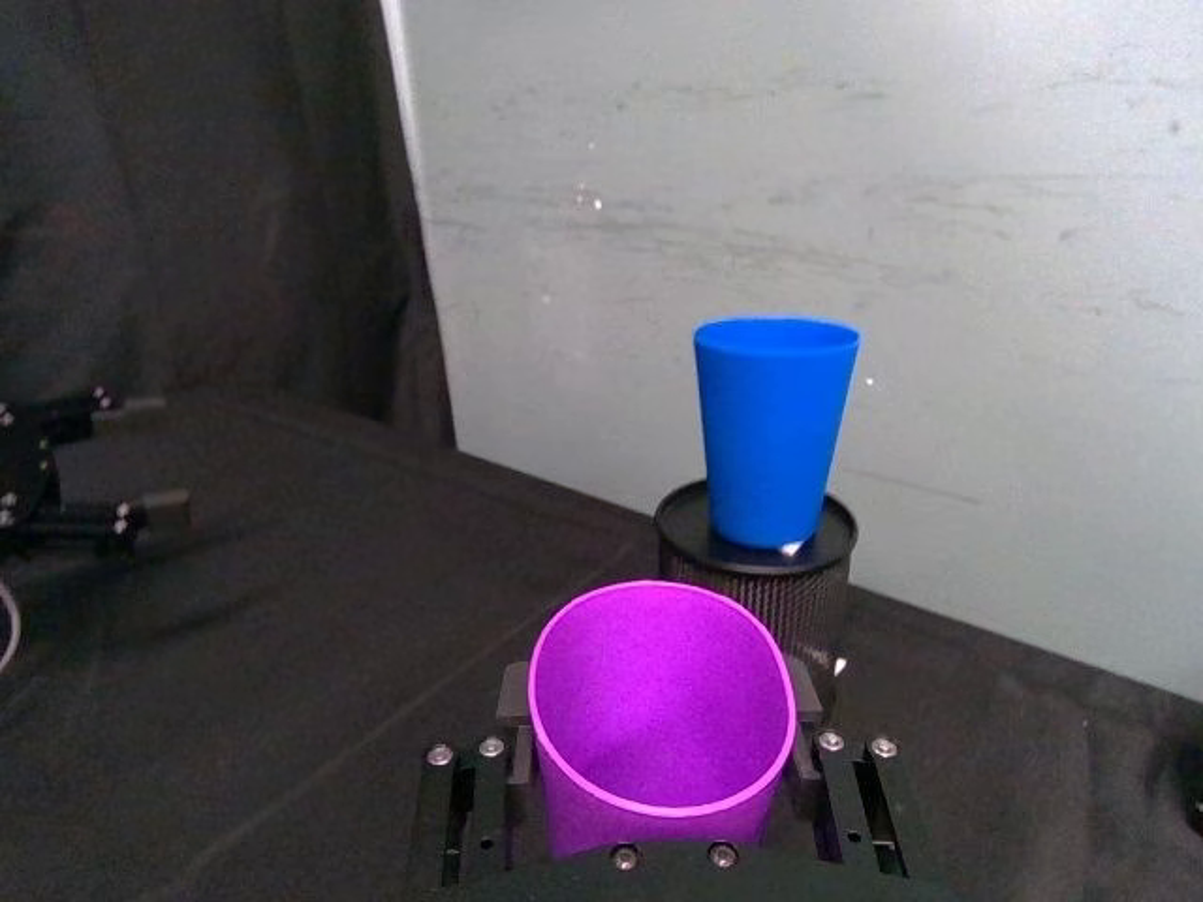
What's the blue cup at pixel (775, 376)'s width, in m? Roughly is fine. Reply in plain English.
The width across the blue cup at pixel (775, 376) works out to 0.05 metres.
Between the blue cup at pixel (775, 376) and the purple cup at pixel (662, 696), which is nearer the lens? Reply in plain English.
Of the blue cup at pixel (775, 376) and the purple cup at pixel (662, 696), the one nearer the lens is the purple cup.
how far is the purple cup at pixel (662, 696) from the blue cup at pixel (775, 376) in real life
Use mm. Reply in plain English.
The 3D distance between the blue cup at pixel (775, 376) and the purple cup at pixel (662, 696) comes to 132 millimetres.
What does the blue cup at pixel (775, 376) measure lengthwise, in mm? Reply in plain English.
The actual length of the blue cup at pixel (775, 376) is close to 96 millimetres.
